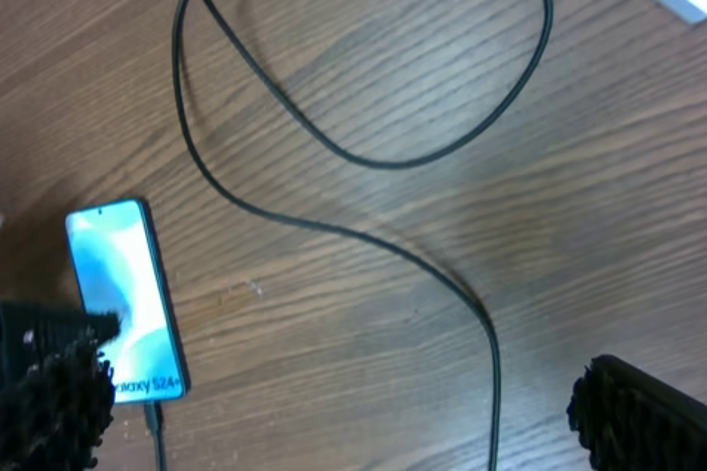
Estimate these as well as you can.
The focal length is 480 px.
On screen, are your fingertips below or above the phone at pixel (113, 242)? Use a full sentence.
In the frame, the fingertips are below the phone at pixel (113, 242).

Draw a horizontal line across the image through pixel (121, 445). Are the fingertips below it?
No.

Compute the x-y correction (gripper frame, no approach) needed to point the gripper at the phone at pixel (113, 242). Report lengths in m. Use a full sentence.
The in-plane displacement from the gripper axis to the phone at pixel (113, 242) amounts to 0.186 m left and 0.109 m down.

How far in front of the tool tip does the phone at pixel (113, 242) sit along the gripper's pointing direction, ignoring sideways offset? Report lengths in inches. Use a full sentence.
Along the gripper's pointing direction, the phone at pixel (113, 242) lies ahead of the fingertips by 9.8 in.

